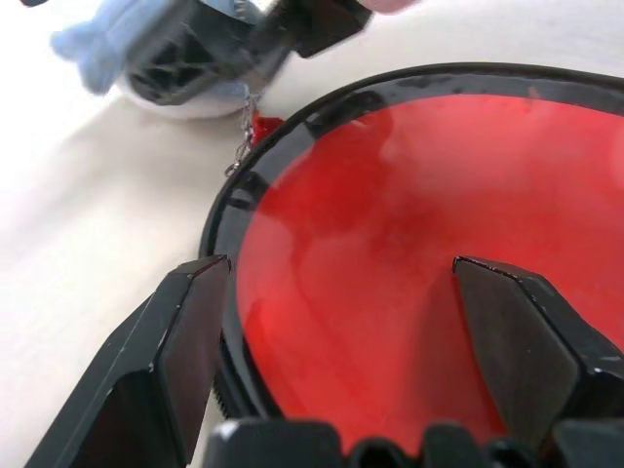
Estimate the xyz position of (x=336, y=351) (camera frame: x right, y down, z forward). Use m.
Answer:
(0.006, 0.031, 0.101)

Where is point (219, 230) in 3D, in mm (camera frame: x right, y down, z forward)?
(-32, -1, 134)

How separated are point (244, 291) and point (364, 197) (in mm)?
52

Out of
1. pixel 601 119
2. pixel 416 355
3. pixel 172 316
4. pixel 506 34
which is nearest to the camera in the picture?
pixel 172 316

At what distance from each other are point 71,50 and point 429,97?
14.9cm

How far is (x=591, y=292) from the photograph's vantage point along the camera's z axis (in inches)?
3.93

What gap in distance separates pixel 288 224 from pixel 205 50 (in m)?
0.074

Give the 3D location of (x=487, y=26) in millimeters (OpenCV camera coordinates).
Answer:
(95, -114, 209)

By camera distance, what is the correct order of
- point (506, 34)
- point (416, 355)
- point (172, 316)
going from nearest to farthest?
point (172, 316), point (416, 355), point (506, 34)

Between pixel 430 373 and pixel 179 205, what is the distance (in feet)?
0.421

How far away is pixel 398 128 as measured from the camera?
152 mm

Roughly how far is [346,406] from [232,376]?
0.030 metres

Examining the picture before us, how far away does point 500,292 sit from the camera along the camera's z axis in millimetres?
81

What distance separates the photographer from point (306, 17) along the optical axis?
0.147 meters

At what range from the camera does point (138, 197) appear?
18.4 centimetres

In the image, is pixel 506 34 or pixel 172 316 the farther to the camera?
pixel 506 34

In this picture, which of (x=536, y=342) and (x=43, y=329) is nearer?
(x=536, y=342)

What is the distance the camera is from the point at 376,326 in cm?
10.4

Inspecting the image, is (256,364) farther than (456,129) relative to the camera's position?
No

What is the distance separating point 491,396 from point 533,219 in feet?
0.193

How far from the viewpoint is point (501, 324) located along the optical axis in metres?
0.080

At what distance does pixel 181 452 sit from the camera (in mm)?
66

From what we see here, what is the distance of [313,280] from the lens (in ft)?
0.378
